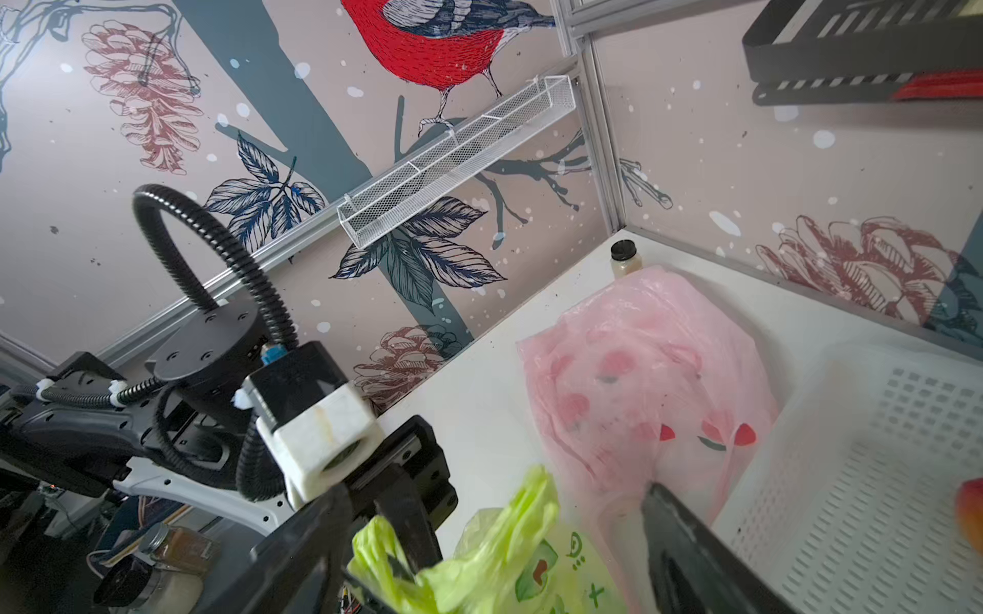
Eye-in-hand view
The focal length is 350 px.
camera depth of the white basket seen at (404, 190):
60.9 cm.
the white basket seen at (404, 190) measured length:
45.7 cm.
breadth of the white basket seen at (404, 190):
9.3 cm.
